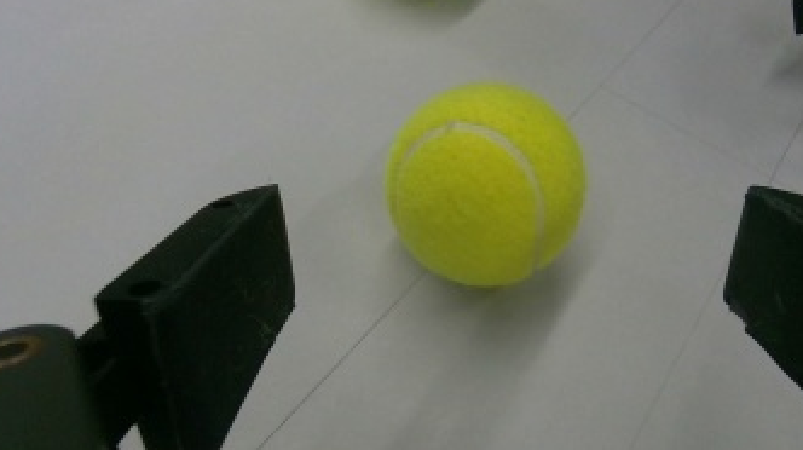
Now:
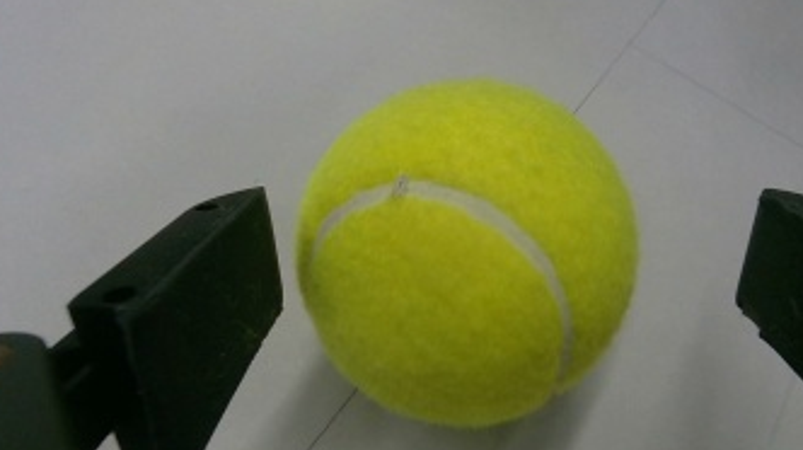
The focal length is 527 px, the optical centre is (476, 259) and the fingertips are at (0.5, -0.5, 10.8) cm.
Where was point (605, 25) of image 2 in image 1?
[583, 73]
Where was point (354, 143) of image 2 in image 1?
[421, 112]
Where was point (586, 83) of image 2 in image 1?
[568, 110]
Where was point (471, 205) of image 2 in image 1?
[488, 133]
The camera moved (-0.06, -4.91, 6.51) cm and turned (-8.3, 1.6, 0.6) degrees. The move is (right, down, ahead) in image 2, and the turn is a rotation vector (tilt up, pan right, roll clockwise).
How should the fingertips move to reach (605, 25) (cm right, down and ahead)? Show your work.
Match in image 1: (583, 73)
Lens distortion: small
With the camera's turn undone = (583, 73) rotated by (8.3, -1.6, -0.6) degrees = (572, -18)
Disparity in y = -18 − 25 = -43 px
Pixels from centre = -18 − 259 = -277 px
Depth = (focal length × move down − pixels from centre × move ahead) / disparity = (527 × (-4.91) − (-277) × 6.51) / (-43) = (-2587.57 − (-1803.27)) / (-43) = -784.3 / (-43) = 18.2 cm
Right of the camera = (x − centre x) × depth / focal length = (605 − 476) × 18.2 / 527 = 4.5 cm
Down from the camera = (y − centre y) × depth / focal length = (25 − 259) × 18.2 / 527 = -8.1 cm
Offset = (right, down, depth) − fingertips = (4.5, -8.1, 18.2) − (0.5, -0.5, 10.8) = (4.0, -7.6, 7.4) cm
Between the fingers? no
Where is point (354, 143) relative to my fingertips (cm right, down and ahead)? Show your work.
Match in image 1: (421, 112)
Lens distortion: small
With the camera's turn undone = (421, 112) rotated by (8.3, -1.6, -0.6) degrees = (401, 26)
Disparity in y = 26 − 143 = -117 px
Pixels from centre = 26 − 259 = -233 px
Depth = (focal length × move down − pixels from centre × move ahead) / disparity = (527 × (-4.91) − (-233) × 6.51) / (-117) = (-2587.57 − (-1516.83)) / (-117) = -1070.74 / (-117) = 9.2 cm
Right of the camera = (x − centre x) × depth / focal length = (354 − 476) × 9.2 / 527 = -2.1 cm
Down from the camera = (y − centre y) × depth / focal length = (143 − 259) × 9.2 / 527 = -2.0 cm
Offset = (right, down, depth) − fingertips = (-2.1, -2.0, 9.2) − (0.5, -0.5, 10.8) = (-2.6, -1.5, -1.6) cm
Between the fingers? no
